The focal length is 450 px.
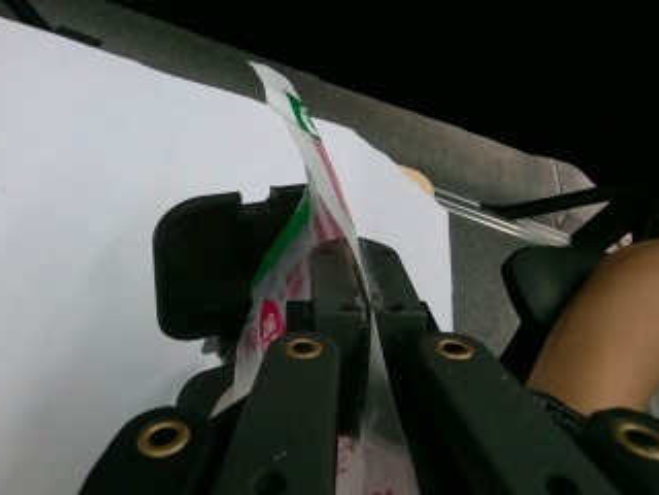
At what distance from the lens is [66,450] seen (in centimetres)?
23.1

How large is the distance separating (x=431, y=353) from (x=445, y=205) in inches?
53.64

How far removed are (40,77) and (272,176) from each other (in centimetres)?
21.6

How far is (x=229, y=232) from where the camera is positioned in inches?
6.39

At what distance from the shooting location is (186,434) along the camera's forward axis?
0.06 metres

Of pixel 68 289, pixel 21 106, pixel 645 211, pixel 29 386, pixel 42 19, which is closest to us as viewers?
pixel 29 386

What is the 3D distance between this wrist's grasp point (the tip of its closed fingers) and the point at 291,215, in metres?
0.06

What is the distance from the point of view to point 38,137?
336 millimetres

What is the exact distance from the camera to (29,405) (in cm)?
23.7

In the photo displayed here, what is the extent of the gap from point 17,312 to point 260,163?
8.44 inches

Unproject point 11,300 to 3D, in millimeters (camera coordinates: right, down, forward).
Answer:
(-196, 32, 265)

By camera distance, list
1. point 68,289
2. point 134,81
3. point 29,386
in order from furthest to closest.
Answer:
point 134,81, point 68,289, point 29,386

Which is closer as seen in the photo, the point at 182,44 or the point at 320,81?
the point at 182,44

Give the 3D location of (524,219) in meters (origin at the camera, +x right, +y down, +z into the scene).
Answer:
(0.614, -0.088, 1.437)

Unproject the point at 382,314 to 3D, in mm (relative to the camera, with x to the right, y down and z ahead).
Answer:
(10, 13, 85)

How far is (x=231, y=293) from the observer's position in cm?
18.5

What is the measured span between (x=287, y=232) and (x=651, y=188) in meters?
1.37

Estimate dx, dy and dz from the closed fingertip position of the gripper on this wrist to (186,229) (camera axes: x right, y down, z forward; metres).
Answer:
(-0.054, -0.014, 0.037)

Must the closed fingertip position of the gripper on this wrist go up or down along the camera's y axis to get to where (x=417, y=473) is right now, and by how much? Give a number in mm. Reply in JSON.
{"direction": "down", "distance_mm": 25}

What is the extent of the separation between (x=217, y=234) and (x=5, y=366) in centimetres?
18.1

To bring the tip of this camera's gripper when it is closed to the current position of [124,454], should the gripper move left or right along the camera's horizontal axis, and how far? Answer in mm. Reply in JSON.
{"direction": "left", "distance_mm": 29}

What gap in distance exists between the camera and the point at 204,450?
2.08 inches

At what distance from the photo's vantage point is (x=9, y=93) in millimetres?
351

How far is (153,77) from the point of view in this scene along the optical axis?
0.41 meters

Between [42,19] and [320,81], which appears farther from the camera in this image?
[320,81]

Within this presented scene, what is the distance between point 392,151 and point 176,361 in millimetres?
1279

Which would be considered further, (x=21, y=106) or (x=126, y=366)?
(x=21, y=106)
